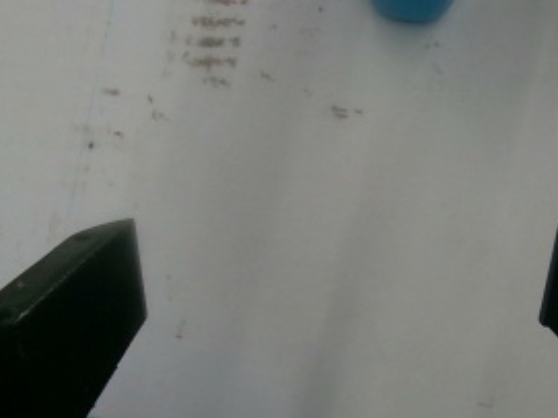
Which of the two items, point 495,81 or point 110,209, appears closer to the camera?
point 495,81

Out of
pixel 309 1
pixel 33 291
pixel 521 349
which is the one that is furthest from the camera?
pixel 309 1

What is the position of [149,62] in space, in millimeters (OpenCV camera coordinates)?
(-71, -80, 252)

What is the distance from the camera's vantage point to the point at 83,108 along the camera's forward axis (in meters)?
0.255

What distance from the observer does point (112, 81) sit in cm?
25.4

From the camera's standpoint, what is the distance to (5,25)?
26.5cm

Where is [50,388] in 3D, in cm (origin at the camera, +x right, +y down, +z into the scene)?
(-3.5, 2.8, 6.9)

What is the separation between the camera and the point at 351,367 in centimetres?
22.3

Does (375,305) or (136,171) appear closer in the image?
(375,305)

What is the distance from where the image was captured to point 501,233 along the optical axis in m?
0.219

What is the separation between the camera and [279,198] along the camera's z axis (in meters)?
0.236

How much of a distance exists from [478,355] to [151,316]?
170mm

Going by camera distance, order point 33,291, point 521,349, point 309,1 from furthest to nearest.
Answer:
point 309,1
point 521,349
point 33,291

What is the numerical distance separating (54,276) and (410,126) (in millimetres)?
195

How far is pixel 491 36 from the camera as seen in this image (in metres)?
0.228

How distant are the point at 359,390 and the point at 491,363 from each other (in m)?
0.067

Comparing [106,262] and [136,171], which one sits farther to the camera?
[136,171]

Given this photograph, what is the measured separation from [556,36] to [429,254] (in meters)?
0.129

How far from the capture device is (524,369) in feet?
0.697

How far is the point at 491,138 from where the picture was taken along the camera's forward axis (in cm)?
22.4

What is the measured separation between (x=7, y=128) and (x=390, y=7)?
0.219 metres

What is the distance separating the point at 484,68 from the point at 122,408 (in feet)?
0.854

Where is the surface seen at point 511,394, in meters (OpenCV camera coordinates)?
(0.115, 0.092, 0.212)
